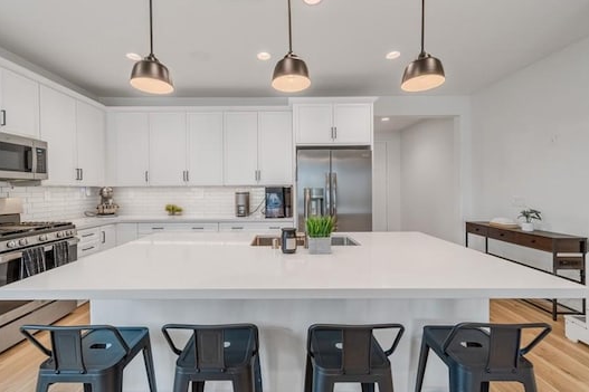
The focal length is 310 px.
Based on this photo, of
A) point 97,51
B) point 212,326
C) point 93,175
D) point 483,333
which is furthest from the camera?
point 93,175

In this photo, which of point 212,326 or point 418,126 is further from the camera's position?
point 418,126

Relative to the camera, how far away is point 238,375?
1172mm

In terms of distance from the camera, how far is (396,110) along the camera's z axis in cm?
473

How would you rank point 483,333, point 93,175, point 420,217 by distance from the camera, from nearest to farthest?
point 483,333
point 93,175
point 420,217

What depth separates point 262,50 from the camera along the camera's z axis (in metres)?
3.10

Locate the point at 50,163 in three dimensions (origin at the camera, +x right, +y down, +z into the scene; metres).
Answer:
(-2.59, -0.34, 3.19)

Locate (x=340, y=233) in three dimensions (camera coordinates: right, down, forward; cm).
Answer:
(39, 33, 267)

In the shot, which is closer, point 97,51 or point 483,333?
point 483,333

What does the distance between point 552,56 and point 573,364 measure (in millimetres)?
2978

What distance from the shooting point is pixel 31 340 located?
1157 millimetres

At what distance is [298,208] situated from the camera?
3983 millimetres

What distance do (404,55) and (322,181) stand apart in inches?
64.4

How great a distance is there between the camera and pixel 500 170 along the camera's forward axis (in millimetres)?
4178

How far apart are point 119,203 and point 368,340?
14.5ft

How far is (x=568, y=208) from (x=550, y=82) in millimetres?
1356

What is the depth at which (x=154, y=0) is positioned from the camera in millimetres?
2260

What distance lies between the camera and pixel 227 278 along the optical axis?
4.30 feet

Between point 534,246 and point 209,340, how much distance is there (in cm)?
329

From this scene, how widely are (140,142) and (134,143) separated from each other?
0.25ft

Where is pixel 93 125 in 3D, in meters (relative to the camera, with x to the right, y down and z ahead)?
(-2.60, -0.90, 3.90)

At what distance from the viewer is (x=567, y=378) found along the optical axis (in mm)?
2125

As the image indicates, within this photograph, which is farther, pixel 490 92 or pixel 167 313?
pixel 490 92
